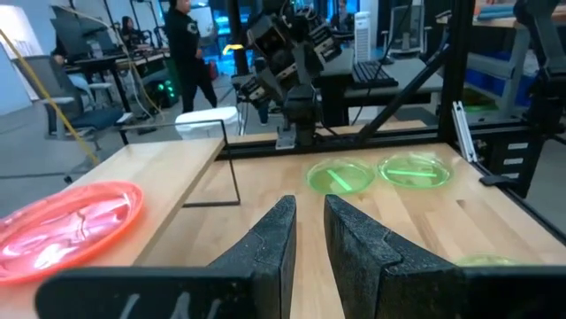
What's the length of the vector from the spot at <309, 60> to the pink plate at pixel <71, 226>?
The distance of the spot at <309, 60> from the pink plate at pixel <71, 226> is about 15.8 in.
Is the pink plate at pixel <71, 226> at less than 5.5 in from the camera? Write 1 for yes and 0 for no.
0
depth from camera for the spot at <519, 55>
The spot at <519, 55> is at a depth of 77.2 in.
Find the depth of the spot at <503, 153>.
Along the camera's viewing axis, the spot at <503, 153> is 28.8 in out.
How far do you reckon the spot at <468, 261> is from the spot at <252, 136>?
As the crow flies, the spot at <468, 261> to the spot at <252, 136> is 25.3 in.
Can you tell how far the spot at <252, 136> is from the camera?
The distance from the camera to the spot at <252, 136> is 34.7 in.
is the spot at <462, 232> closer than 30 in to the camera
Write 1 for yes and 0 for no.
1
